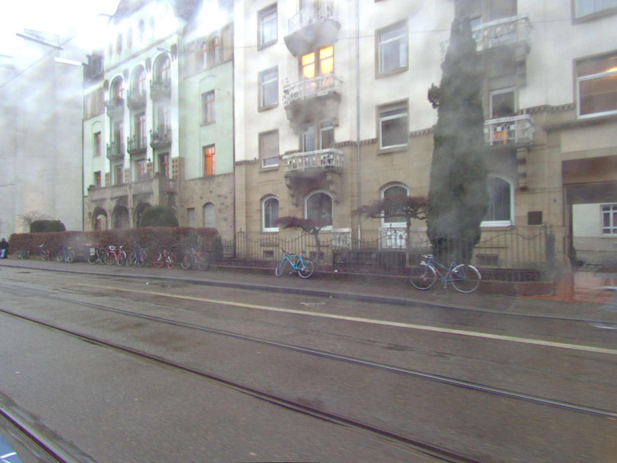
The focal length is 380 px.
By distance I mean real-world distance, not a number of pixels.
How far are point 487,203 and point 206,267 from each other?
10.6 metres

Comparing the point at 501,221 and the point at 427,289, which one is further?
the point at 501,221

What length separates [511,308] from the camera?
341 inches

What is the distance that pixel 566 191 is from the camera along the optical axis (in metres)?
14.8

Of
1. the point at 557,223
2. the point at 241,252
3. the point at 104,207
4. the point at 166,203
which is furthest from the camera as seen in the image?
the point at 104,207

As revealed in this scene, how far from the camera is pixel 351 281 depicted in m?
12.0

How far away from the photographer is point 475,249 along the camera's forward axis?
434 inches

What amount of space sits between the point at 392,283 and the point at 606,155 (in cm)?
863

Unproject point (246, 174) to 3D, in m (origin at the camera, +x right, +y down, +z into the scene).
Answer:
(-3.68, -3.27, 22.62)

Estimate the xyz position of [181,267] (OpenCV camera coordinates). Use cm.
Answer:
(-561, 156, 1663)

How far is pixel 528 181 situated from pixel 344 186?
753cm

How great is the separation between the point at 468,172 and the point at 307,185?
33.4ft

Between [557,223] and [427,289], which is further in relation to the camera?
[557,223]

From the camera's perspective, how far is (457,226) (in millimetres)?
10727

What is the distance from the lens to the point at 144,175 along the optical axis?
98.9 feet

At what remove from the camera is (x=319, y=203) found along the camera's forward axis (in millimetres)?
23529

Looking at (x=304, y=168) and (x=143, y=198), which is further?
(x=143, y=198)

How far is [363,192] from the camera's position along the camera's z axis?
731 inches

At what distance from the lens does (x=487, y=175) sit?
10.8m

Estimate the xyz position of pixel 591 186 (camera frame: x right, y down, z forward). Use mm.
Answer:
(11023, -1714, 15833)

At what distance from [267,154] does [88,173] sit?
21307 mm

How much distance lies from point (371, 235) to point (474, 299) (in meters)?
8.85

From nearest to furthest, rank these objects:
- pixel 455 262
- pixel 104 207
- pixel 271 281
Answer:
1. pixel 455 262
2. pixel 271 281
3. pixel 104 207
